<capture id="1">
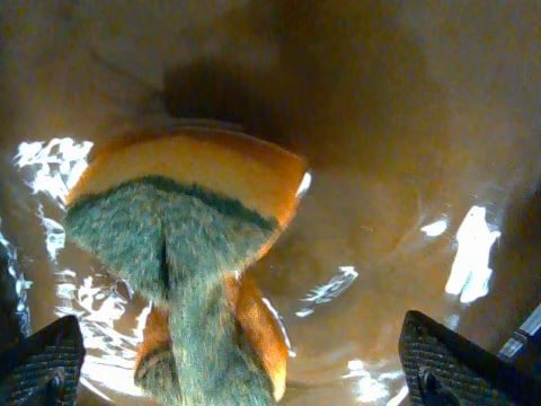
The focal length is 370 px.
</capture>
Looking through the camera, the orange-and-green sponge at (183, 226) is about 8 cm away.
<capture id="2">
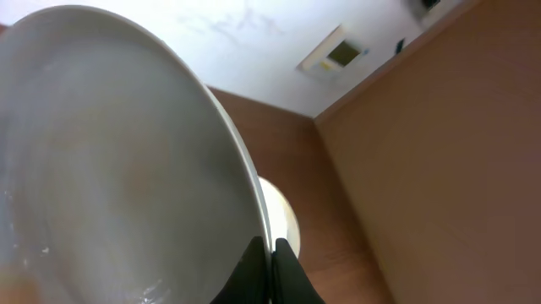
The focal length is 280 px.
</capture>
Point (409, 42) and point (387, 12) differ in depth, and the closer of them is point (387, 12).
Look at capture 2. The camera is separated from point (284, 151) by 67 cm.
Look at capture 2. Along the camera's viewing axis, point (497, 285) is 53 cm out.
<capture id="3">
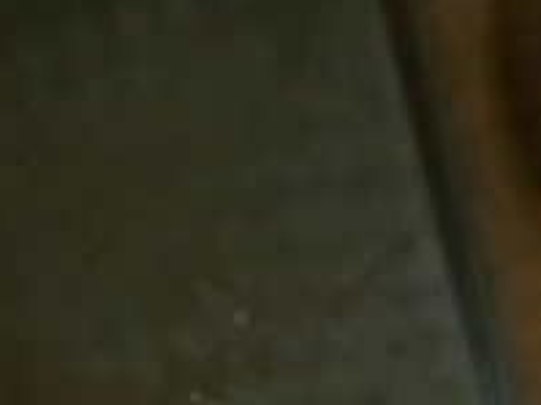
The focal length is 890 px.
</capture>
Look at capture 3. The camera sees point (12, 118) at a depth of 30 cm.
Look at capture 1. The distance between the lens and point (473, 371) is 7 cm.
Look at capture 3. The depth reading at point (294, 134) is 27 cm.
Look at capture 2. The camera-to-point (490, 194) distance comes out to 55 cm.
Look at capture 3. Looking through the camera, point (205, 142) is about 28 cm away.
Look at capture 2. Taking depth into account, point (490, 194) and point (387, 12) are 43 cm apart.
